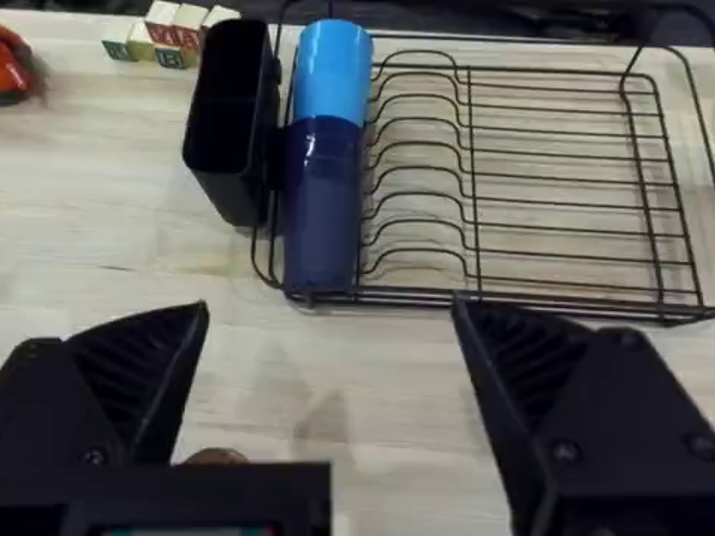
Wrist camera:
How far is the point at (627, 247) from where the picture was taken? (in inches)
roughly 21 in
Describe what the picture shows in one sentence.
A black gripper is over a light wooden surface with a black wire dish rack holding light and dark blue cups, a black holder attached to the rack's side, and some wooden letter blocks nearby.
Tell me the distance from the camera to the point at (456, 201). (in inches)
roughly 21 in
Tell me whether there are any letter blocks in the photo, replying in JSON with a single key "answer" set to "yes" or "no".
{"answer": "yes"}
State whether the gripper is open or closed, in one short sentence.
The gripper is open.
